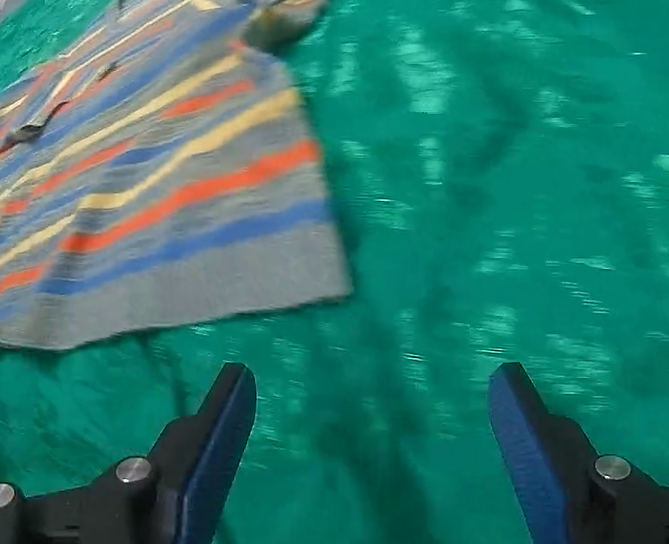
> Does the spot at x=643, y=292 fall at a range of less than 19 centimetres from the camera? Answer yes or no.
yes
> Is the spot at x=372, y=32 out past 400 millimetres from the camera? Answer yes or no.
no
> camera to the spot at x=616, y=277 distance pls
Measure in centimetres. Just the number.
13.9
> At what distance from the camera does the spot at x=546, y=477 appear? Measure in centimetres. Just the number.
7.4
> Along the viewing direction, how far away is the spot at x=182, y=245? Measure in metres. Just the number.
0.217
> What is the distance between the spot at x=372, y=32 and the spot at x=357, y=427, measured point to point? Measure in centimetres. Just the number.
20.7
